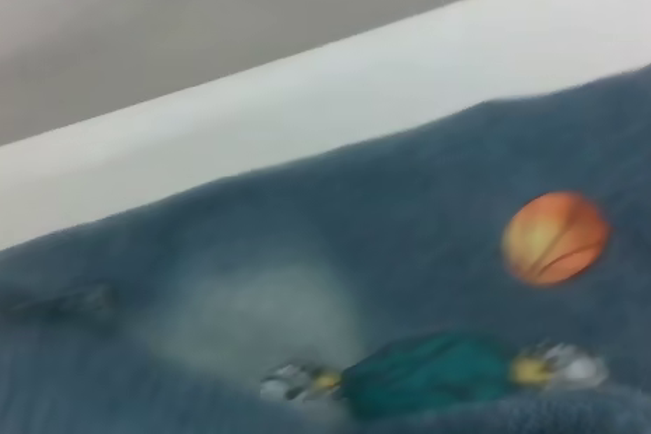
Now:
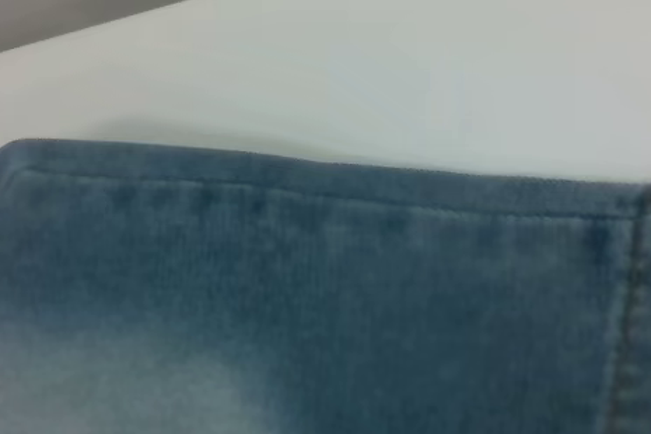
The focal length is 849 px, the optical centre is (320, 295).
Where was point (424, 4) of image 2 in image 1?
[457, 70]
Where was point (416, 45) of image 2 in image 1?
[451, 107]
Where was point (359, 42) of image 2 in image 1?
[397, 107]
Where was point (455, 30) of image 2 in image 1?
[488, 92]
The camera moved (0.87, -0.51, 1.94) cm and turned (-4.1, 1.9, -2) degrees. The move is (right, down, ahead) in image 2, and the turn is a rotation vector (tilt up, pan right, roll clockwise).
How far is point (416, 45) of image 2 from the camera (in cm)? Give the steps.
In image 1: (451, 107)
Lens distortion: small
With the camera's turn undone = (451, 107) rotated by (4.1, -1.9, 2) degrees = (432, 47)
Disparity in x = 432 - 416 = 16 px
Pixels from centre = 432 - 320 = 112 px
Depth = (focal length * move right - pixels from centre * move ahead) / disparity = (849 * 0.87 - 112 * 1.94) / 16 = (738.63 - 217.28) / 16 = 521.35 / 16 = 32.6 cm
